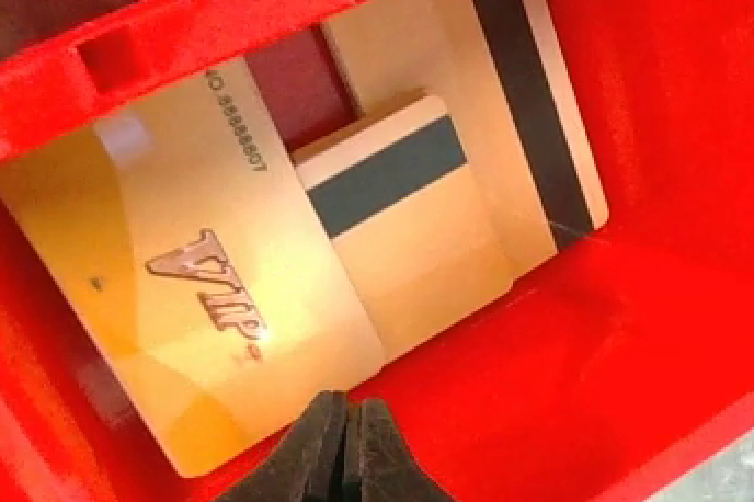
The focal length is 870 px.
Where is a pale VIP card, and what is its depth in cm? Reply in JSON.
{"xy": [169, 218], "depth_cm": 17.8}
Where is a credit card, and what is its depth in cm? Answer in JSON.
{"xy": [397, 200], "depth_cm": 20.0}
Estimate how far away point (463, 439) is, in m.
0.192
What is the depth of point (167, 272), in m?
0.181
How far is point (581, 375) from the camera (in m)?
0.194
